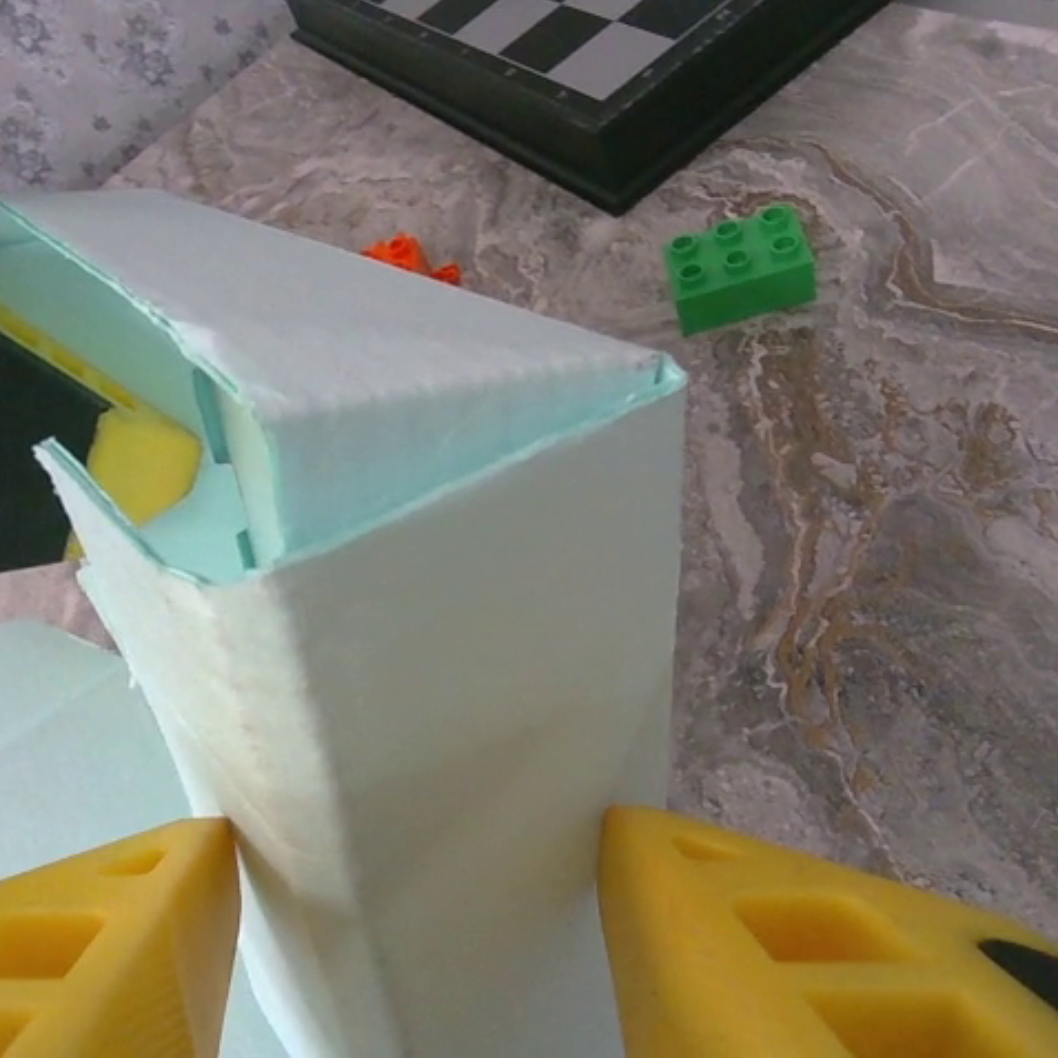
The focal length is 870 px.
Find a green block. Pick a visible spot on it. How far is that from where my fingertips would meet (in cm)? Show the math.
Where the fingertips would meet: pixel (418, 854), depth ≈ 9.3 cm
Green block: pixel (733, 271), depth ≈ 30.7 cm
Ahead = object depth - fingertip depth = 30.7 - 9.3 = 21.4 cm
Right of the fingertips ≈ 11.5 cm
Down from the fingertips ≈ -12.6 cm
Straight-line distance = √(ahead² + right² + down²) = √(21.4² + 11.5² + (-12.6)²) = 27.4 cm
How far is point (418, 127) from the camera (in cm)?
48.0
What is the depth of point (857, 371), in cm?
29.0
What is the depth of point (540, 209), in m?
0.400
